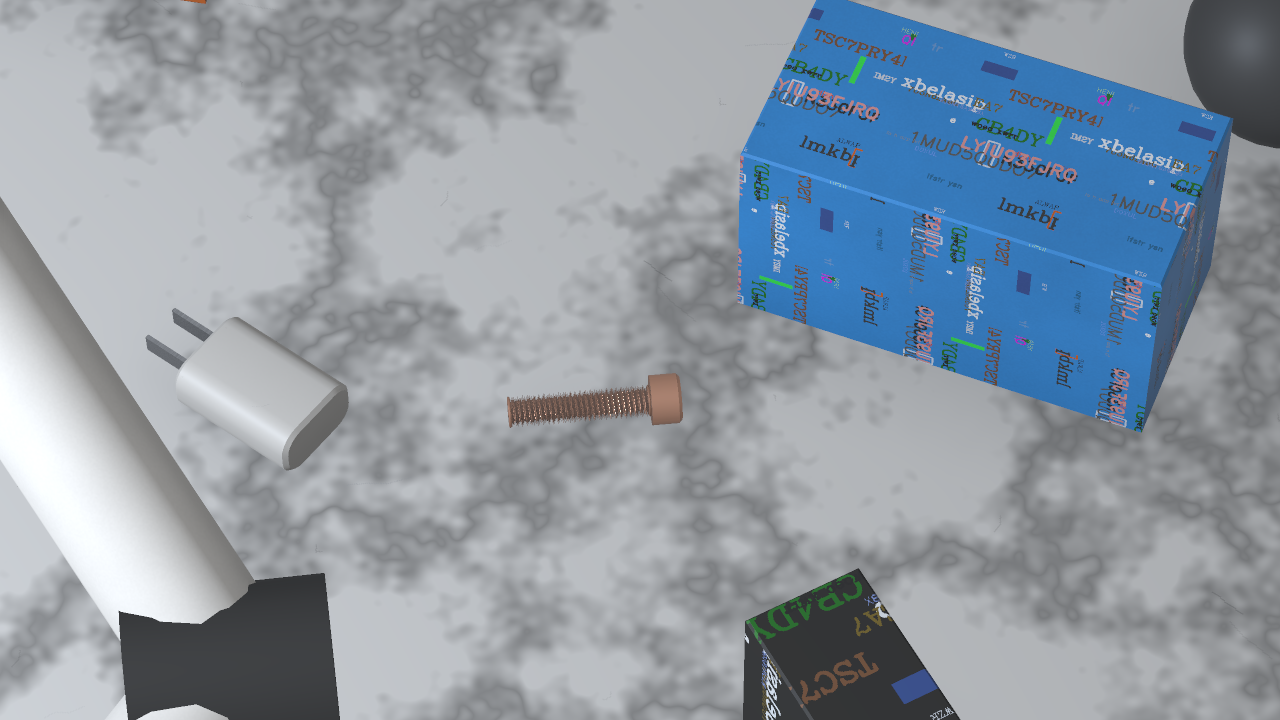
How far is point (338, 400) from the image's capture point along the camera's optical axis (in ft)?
4.893

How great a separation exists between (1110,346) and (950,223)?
0.210 ft

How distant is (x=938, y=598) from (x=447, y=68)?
25.4cm

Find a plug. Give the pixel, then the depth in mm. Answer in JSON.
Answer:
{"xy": [256, 389], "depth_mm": 1487}

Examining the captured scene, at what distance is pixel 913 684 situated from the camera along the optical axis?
1343mm

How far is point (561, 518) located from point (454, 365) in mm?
66

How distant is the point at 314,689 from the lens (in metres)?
1.308

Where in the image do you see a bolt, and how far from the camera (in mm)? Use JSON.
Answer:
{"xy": [648, 400], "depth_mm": 1494}

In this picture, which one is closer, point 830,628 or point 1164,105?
point 830,628

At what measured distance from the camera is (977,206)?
1453 millimetres

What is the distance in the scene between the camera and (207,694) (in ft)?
4.282

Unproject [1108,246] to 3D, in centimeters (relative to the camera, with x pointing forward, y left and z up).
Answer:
(144.4, -13.9, 3.4)

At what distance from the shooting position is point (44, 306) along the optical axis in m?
1.318

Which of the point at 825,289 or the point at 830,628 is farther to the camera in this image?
the point at 825,289

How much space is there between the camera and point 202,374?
1491 millimetres

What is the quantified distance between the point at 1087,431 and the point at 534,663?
188 millimetres

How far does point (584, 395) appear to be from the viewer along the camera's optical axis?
1.497 m

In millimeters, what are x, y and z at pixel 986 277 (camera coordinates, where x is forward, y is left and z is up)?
(1466, -104, 25)
